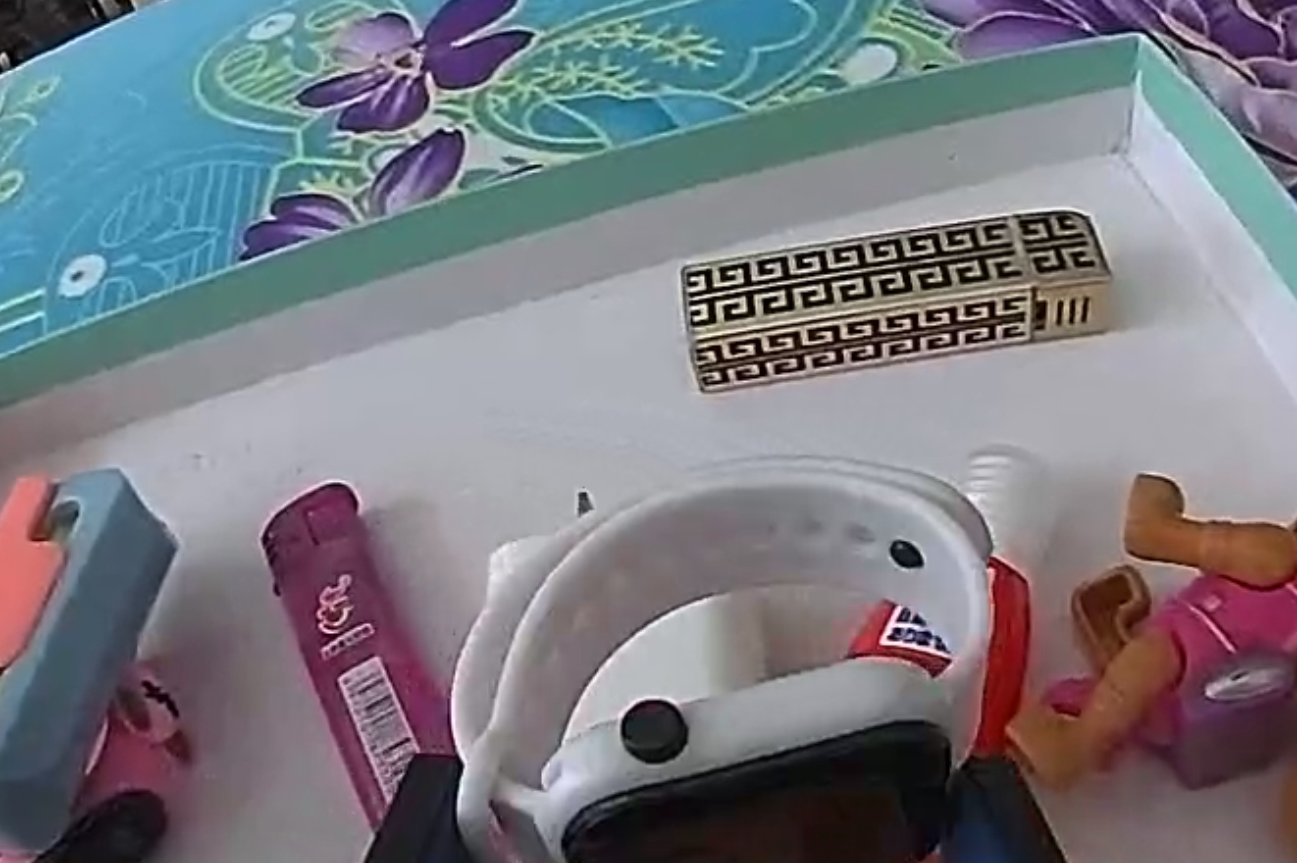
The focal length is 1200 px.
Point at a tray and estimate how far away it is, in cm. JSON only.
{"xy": [483, 355], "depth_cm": 24.5}
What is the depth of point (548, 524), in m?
0.217
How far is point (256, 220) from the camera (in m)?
0.288
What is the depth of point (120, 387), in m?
0.247
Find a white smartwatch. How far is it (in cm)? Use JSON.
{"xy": [744, 807], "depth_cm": 10.1}
